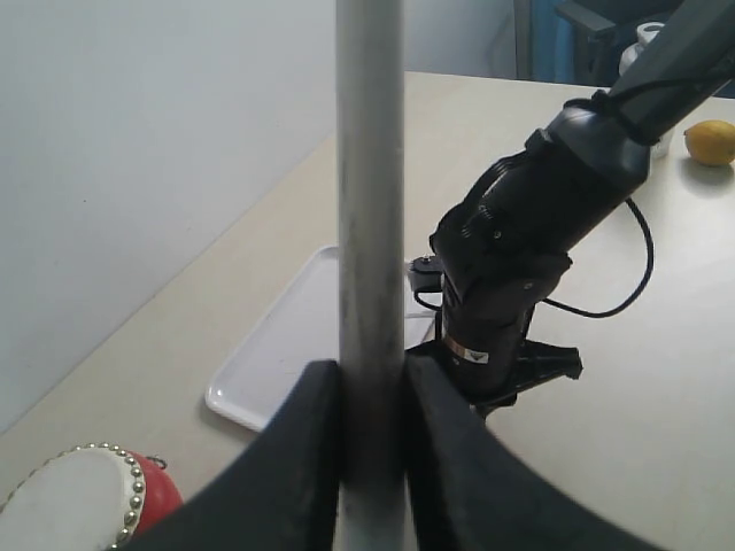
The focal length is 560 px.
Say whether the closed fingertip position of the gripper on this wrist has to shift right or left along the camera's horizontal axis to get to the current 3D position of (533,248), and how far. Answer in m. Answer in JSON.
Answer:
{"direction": "right", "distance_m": 0.096}

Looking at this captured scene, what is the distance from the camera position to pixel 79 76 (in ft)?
1.976

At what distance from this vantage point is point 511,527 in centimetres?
6.2

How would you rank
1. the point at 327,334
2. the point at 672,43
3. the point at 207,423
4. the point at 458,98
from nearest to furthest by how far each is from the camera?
the point at 672,43 < the point at 207,423 < the point at 327,334 < the point at 458,98

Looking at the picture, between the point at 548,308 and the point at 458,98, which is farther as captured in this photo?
the point at 458,98

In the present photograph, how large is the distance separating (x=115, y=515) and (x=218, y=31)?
0.566 metres

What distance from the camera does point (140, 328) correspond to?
0.715m

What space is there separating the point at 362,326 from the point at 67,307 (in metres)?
0.657

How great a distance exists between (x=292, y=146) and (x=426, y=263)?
1.606 feet

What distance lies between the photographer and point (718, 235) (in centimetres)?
62.4

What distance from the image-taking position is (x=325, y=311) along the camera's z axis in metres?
0.664

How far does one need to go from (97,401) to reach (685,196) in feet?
2.369

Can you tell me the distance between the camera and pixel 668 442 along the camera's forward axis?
0.473m

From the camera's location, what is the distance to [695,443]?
0.468 meters

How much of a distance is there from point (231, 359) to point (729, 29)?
1.764 feet

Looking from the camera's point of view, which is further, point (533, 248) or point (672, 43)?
point (533, 248)

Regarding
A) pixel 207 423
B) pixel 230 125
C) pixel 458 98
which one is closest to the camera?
pixel 207 423

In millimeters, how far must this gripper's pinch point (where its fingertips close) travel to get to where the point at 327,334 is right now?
522

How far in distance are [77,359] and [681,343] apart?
0.666 meters

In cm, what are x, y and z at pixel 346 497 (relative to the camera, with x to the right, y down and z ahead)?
(-0.4, 4.7, 10.8)

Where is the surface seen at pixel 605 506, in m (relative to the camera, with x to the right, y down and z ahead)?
(0.188, 0.201, 0.447)

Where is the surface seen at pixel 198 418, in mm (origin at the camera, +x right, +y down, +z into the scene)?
(-175, 176, 595)

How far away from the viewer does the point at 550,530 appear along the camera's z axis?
0.202ft

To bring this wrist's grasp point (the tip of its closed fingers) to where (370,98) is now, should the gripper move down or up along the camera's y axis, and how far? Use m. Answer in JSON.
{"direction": "up", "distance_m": 0.059}

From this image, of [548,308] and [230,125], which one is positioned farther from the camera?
[230,125]

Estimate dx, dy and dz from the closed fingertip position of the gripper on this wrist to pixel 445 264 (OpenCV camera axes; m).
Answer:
(0.050, -0.022, 0.246)

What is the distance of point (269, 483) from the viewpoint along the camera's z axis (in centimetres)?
7.3
